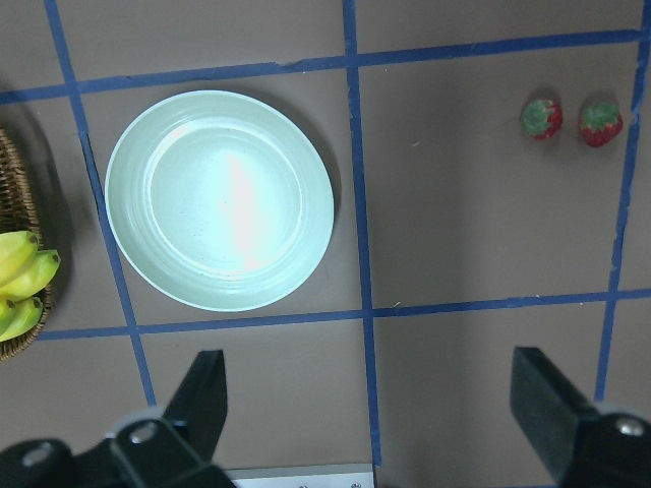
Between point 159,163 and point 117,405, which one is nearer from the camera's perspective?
point 159,163

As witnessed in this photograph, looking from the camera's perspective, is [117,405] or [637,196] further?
[117,405]

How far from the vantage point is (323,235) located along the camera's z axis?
42.2cm

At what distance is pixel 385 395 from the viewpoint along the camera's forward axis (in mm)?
508

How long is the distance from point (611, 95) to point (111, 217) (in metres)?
0.441

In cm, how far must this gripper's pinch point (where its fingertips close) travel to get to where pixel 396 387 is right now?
36.8

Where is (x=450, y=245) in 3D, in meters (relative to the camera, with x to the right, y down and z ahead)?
(0.109, 0.003, 0.447)

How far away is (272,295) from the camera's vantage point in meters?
0.443

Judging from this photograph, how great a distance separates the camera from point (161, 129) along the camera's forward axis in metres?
0.399

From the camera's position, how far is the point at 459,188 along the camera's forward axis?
1.405 feet

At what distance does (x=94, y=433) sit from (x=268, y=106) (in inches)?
16.39

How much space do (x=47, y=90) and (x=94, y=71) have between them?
0.151 ft

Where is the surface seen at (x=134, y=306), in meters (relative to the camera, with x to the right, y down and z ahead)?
(-0.198, 0.064, 0.474)

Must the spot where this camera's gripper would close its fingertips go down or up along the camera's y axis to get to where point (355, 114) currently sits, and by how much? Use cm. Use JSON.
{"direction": "up", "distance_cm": 14.8}

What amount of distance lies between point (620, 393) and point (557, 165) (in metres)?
0.266

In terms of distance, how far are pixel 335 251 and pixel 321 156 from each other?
0.091m

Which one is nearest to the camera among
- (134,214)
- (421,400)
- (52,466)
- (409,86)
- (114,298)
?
(52,466)

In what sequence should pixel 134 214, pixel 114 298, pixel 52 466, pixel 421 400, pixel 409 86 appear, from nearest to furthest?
pixel 52 466
pixel 409 86
pixel 134 214
pixel 114 298
pixel 421 400

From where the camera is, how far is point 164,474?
0.081 metres

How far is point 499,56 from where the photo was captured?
0.389 meters

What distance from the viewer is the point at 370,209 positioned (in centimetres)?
43.6

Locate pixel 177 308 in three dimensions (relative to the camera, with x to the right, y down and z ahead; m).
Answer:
(-0.156, 0.066, 0.474)

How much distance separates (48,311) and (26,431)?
194 mm

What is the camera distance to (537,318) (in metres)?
0.473

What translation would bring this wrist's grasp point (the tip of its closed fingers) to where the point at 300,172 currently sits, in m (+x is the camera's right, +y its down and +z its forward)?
(-0.040, -0.099, 0.252)

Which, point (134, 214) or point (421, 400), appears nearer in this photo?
point (134, 214)

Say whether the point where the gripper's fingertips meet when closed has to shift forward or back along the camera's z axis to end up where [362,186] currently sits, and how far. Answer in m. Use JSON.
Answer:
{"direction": "forward", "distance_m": 0.270}
